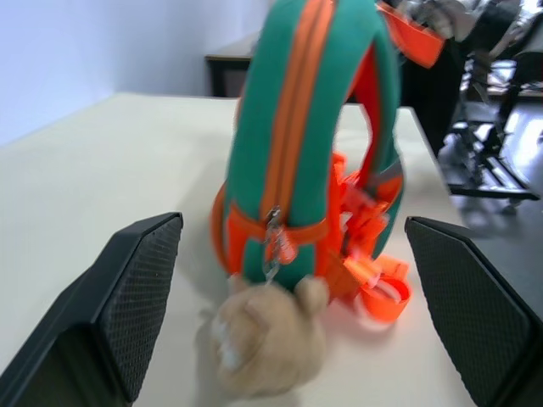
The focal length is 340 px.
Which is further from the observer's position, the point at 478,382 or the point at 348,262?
the point at 348,262

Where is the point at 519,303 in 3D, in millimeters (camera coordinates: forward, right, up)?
(60, 45, -18)

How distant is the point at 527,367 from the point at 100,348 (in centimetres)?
7.7

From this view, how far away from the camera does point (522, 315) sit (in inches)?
2.29

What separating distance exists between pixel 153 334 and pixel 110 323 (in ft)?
0.07

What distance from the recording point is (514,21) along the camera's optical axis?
328mm

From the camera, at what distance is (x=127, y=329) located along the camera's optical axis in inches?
2.62

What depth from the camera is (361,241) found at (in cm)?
24.4

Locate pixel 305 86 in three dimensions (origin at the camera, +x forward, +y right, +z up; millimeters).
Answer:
(157, 16, 56)

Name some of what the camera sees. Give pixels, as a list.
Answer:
- backpack (306,144)

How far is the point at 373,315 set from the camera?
0.837ft

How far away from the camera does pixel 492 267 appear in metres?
0.07

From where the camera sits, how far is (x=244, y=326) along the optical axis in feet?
0.55

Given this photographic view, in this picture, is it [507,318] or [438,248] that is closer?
[507,318]

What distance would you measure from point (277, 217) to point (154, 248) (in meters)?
0.10

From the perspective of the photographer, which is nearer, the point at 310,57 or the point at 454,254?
the point at 454,254

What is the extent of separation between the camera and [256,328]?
0.17 metres

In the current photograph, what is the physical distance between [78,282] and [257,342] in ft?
0.38
